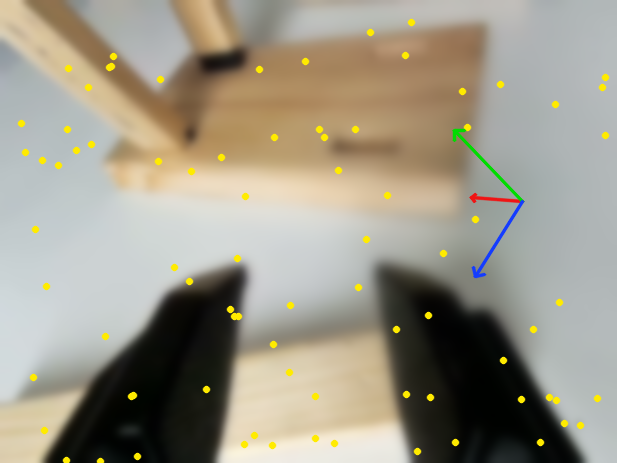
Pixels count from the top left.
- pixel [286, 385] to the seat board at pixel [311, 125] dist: 148 mm
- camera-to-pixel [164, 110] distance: 213 mm
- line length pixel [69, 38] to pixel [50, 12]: 12 mm
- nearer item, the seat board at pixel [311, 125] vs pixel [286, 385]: pixel [286, 385]
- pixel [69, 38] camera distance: 170 mm
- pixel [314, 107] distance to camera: 222 mm
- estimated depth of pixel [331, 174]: 184 mm
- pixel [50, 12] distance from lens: 162 mm
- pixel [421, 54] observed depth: 224 mm
